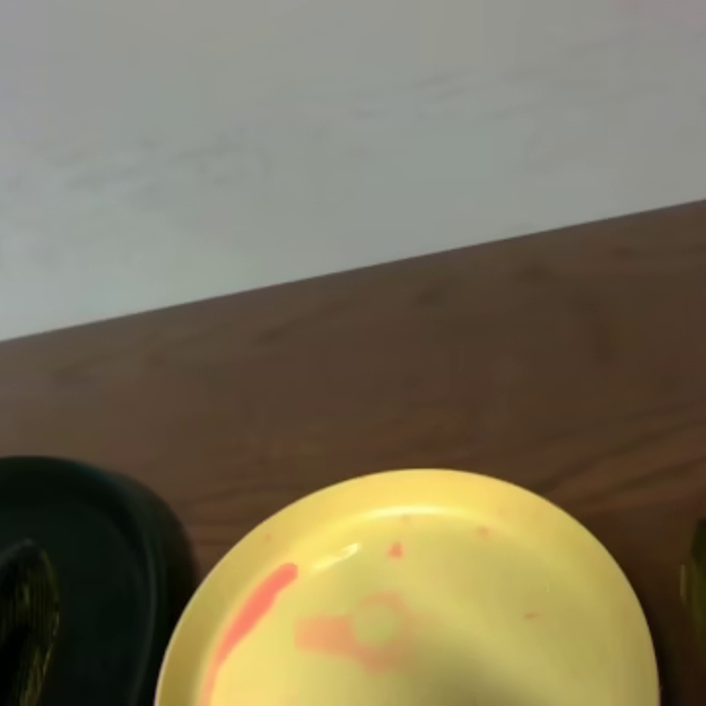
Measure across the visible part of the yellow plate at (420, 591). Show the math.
Physical size ~ 18.0 cm
Edges: (199, 588), (630, 588)
Size in pixels = 630 - 199 = 431 px
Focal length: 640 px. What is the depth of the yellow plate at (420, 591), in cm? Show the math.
Distance from the camera = focal length * physical size / size in pixels = 640 * 18.0 / 431 = 26.7 cm
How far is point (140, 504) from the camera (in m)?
0.366
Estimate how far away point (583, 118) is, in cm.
54.1
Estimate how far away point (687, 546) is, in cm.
28.0
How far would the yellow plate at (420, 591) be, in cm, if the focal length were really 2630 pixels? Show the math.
Distance from the camera = focal length * physical size / size in pixels = 2630 * 18.0 / 431 = 109.8 cm
